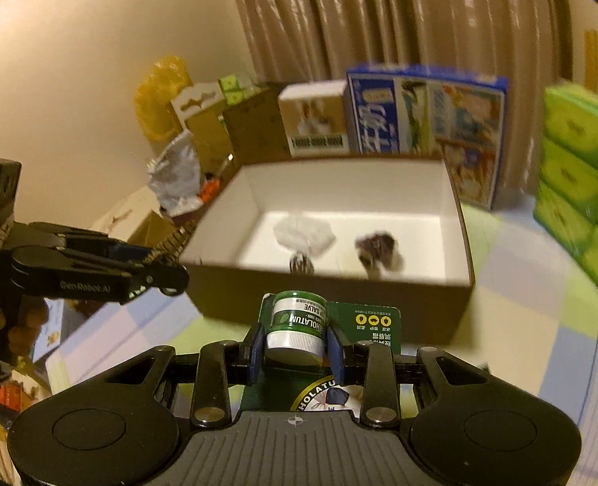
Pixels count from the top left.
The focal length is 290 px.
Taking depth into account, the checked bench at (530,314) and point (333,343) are 33.7cm apart.
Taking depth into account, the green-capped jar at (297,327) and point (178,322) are 34.0cm apart.
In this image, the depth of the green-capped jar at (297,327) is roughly 12.5cm.
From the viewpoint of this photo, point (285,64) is 162.7cm away.
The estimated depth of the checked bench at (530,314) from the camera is 28.2cm.
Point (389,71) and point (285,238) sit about 32.9cm from each other.
